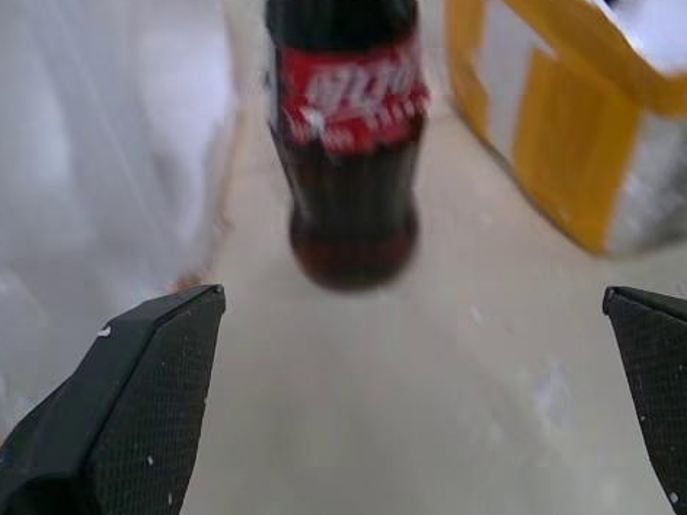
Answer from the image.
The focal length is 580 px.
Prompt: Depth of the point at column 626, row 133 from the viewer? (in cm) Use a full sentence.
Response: Looking through the camera, the point at column 626, row 133 is about 20.0 centimetres away.

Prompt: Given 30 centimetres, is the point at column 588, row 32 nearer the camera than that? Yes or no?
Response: yes

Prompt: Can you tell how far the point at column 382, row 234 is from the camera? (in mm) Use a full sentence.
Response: The point at column 382, row 234 lies at roughly 238 millimetres from the camera.

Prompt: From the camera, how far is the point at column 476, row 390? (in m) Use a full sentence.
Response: The point at column 476, row 390 sits 0.211 metres from the camera.

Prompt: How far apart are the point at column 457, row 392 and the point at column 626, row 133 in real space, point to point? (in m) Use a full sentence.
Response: Measured in 3D, the distance from the point at column 457, row 392 to the point at column 626, row 133 is 0.112 metres.

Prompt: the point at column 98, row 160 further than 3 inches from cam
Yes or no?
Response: yes

